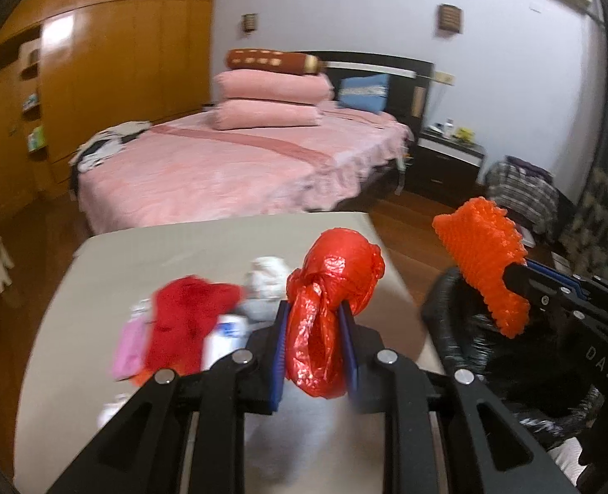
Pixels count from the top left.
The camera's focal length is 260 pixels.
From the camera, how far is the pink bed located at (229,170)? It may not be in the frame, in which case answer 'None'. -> 801 mm
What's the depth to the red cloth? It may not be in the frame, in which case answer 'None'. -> 218 mm
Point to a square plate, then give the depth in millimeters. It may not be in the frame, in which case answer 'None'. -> None
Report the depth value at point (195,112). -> 2995 mm
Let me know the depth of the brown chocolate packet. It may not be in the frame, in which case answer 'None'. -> None
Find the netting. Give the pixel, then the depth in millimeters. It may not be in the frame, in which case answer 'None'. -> (484,249), 135 mm
